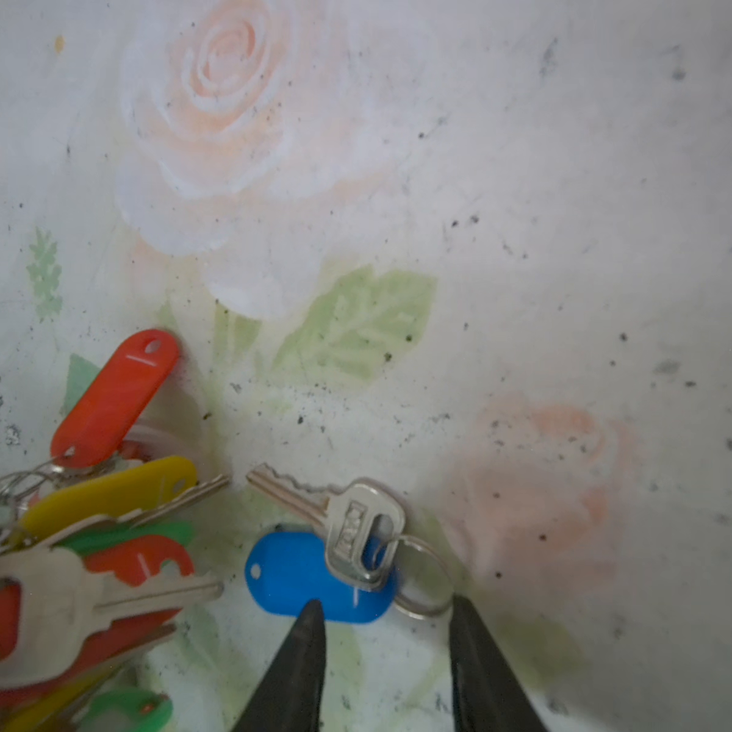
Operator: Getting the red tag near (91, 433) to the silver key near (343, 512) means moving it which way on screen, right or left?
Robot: Right.
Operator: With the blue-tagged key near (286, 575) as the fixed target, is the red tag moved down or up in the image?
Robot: Down.
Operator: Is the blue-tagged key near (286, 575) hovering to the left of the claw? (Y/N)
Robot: Y.
